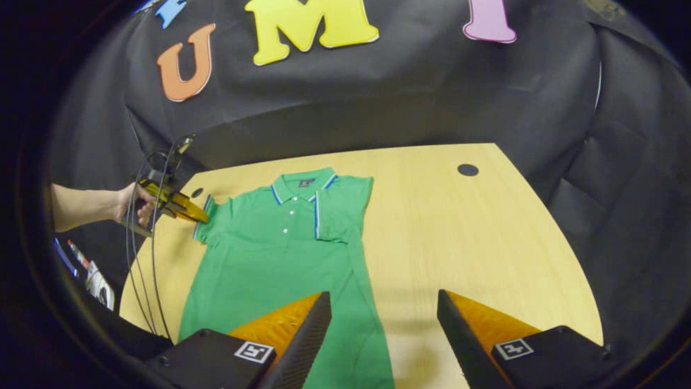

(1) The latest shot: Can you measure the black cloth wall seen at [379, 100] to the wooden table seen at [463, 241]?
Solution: It comes to 44.3 cm.
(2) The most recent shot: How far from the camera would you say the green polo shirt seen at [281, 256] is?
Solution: Its depth is about 38.8 cm.
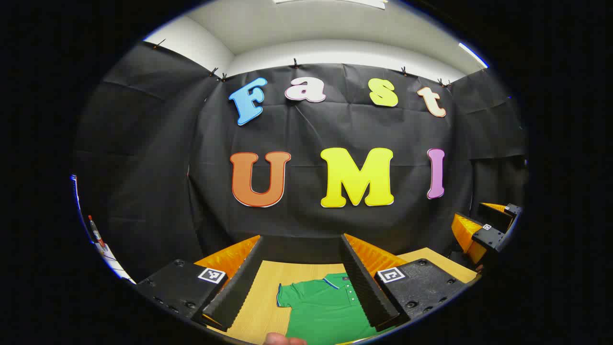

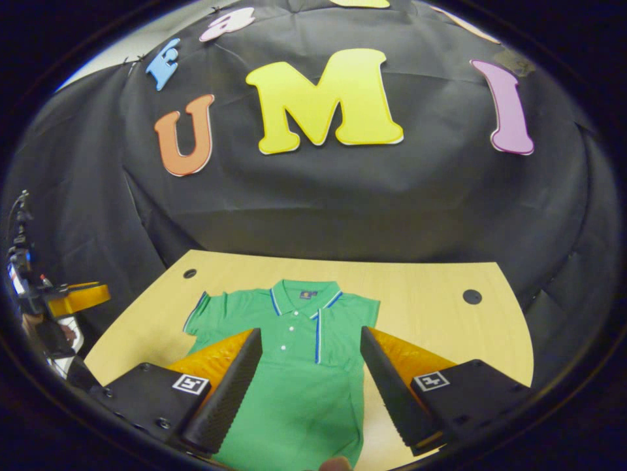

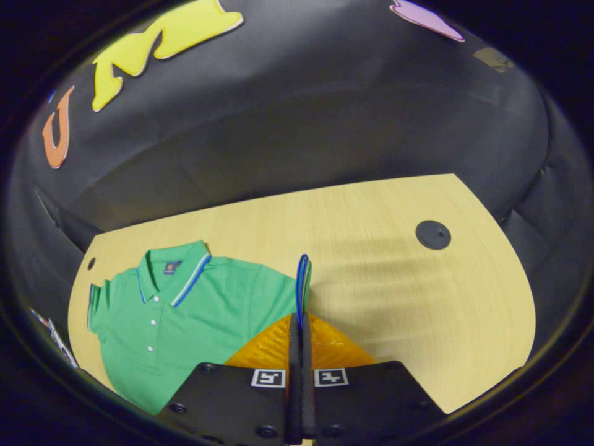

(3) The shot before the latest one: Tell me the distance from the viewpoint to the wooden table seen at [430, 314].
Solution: Looks like 37.0 cm.
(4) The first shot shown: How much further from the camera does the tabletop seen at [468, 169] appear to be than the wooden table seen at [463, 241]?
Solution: 17.0 cm behind.
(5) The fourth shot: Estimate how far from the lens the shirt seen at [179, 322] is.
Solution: About 20.5 cm from the camera.
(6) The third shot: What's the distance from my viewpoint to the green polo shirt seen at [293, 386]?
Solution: Somewhere near 26.5 cm.
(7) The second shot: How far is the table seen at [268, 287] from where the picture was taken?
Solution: The depth is 40.7 cm.
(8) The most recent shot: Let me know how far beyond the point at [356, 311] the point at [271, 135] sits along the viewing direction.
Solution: About 8.3 cm.
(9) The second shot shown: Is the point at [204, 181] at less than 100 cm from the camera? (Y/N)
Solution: Y
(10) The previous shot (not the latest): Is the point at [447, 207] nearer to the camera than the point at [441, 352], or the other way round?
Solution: Should be the point at [441, 352].
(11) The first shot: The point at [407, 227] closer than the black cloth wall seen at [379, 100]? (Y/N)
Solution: Y
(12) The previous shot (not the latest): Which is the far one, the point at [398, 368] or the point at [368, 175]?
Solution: the point at [368, 175]
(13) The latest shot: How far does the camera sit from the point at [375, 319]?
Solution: Roughly 17.3 cm.
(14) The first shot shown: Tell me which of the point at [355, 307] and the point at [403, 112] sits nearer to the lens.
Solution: The point at [355, 307], I think.
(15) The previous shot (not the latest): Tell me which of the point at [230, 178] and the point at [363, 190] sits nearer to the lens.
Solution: The point at [363, 190], by the look of it.
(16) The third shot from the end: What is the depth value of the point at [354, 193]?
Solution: It's 62.6 cm away.
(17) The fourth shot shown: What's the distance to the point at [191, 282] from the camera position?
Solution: The camera is 25.2 cm from the point at [191, 282].
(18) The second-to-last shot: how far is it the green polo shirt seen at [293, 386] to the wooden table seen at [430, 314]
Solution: Around 31.9 cm, point to point.
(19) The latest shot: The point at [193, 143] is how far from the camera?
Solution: The camera is 26.6 cm from the point at [193, 143].
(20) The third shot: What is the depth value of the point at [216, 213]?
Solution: Somewhere near 61.6 cm.
